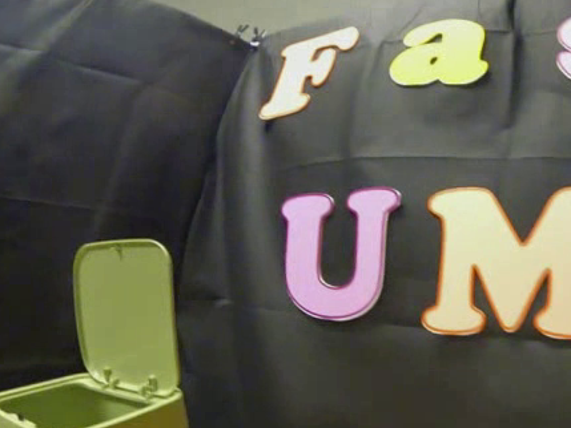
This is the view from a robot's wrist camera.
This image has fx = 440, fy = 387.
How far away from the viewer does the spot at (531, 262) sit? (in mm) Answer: 646 mm.
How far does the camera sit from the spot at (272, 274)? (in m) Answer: About 0.998 m from the camera.
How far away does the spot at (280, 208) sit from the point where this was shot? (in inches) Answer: 41.7 in or so.
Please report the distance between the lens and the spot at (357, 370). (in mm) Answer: Estimated at 788 mm.
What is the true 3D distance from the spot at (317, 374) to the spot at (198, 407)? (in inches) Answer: Just about 18.3 in.
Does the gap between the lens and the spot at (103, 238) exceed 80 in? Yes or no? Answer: no
